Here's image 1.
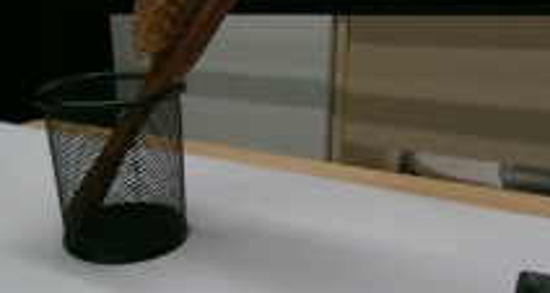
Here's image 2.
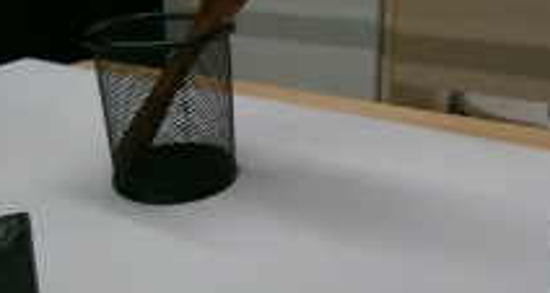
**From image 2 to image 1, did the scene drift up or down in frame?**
Down

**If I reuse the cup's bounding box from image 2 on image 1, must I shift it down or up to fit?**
Down

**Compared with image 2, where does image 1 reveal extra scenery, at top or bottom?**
Top

